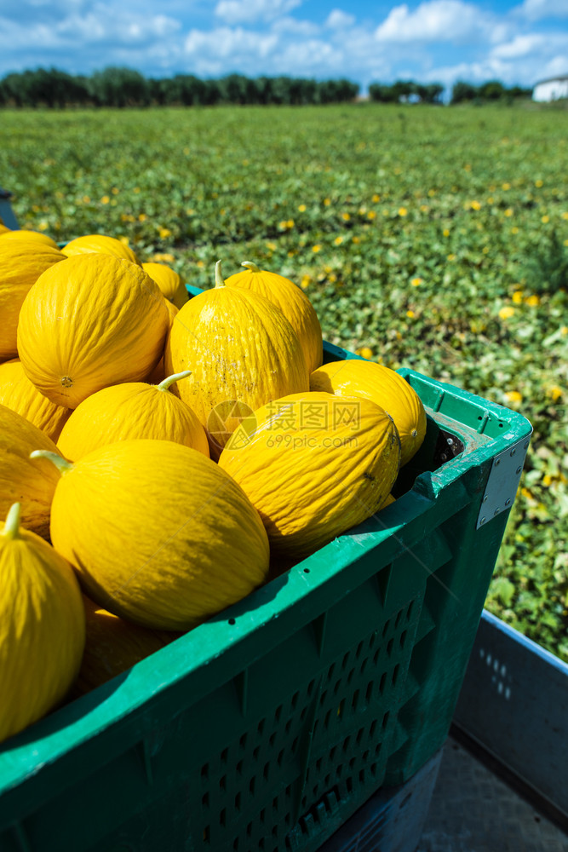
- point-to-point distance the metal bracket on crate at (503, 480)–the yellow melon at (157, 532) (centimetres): 43.5
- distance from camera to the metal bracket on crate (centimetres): 82.4
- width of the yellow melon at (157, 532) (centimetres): 16.9
